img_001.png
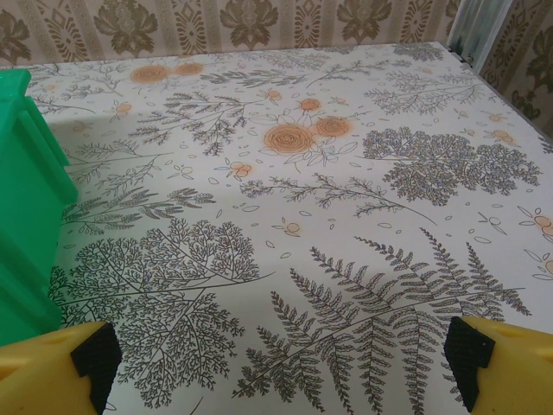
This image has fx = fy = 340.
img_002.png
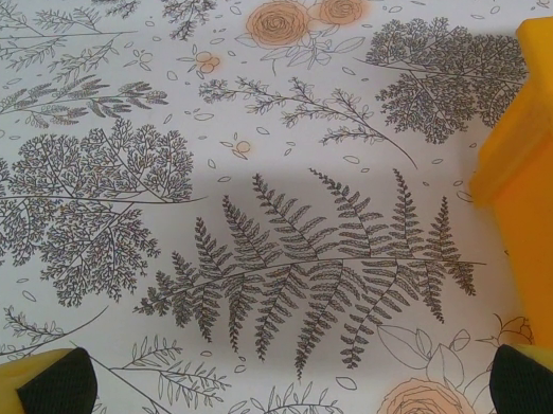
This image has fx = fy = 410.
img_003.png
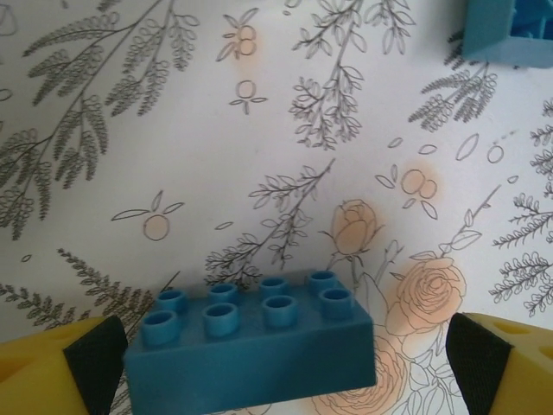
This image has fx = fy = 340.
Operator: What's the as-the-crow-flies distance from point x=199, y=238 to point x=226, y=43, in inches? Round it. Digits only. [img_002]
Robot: 5
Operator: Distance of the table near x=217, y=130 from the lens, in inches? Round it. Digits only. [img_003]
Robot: 4
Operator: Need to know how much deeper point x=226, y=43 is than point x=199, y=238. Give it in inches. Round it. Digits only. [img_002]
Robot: 2
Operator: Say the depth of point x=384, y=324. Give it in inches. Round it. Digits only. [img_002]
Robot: 7
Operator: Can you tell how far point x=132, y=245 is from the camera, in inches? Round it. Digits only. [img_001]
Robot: 8
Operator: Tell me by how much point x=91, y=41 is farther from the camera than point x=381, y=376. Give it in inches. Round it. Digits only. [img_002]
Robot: 4
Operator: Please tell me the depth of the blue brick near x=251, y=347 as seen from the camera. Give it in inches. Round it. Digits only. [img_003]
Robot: 3
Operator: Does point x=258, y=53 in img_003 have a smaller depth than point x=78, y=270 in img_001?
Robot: yes
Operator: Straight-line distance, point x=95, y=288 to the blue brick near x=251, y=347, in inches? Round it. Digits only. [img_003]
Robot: 2
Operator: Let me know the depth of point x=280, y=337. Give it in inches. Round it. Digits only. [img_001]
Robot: 7
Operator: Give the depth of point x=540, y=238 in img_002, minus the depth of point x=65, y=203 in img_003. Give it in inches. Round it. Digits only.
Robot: 2
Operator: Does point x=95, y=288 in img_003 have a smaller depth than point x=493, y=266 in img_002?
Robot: yes
